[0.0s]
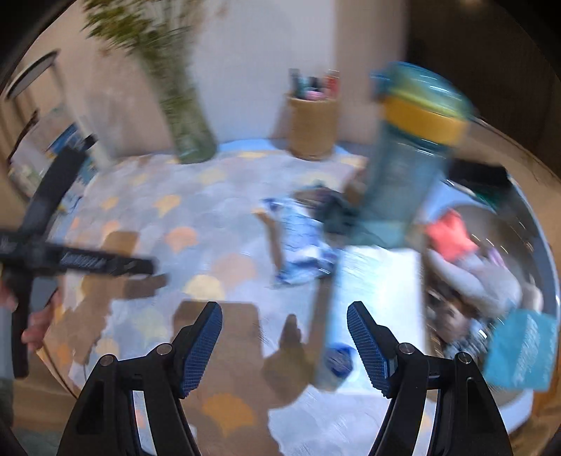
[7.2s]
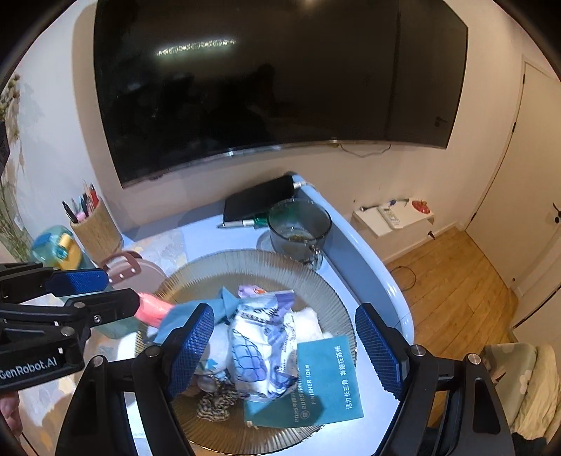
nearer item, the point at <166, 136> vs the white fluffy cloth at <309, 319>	white fluffy cloth at <309, 319>
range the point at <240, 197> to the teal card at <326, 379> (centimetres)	39.3
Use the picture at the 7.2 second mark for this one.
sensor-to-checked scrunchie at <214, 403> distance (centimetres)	19.3
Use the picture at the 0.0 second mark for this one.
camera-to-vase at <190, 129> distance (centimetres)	37.9
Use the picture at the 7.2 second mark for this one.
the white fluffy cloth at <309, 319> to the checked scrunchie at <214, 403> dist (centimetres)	15.6
